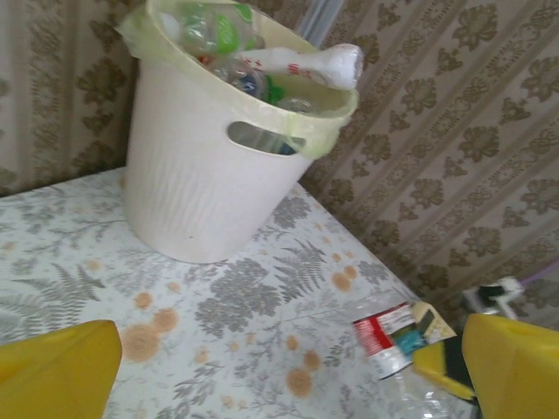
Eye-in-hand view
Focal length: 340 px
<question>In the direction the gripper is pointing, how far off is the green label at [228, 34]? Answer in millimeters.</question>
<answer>393 mm.</answer>
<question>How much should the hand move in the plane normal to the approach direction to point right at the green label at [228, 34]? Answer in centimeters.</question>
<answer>6.9 cm to the left / 8.5 cm up.</answer>
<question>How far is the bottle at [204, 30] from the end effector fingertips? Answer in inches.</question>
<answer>15.7 in.</answer>
